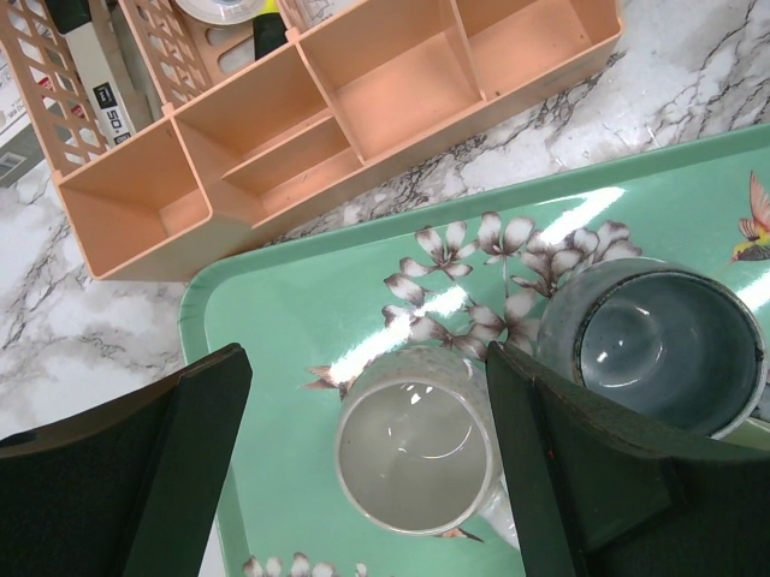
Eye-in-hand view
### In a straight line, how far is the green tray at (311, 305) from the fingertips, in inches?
I'd put it at 7 in.

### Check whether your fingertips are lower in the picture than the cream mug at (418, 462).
No.

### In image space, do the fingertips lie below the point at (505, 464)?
No.

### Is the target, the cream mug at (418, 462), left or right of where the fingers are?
It's right for the cream mug at (418, 462).

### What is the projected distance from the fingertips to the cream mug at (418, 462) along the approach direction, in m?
About 0.03 m.

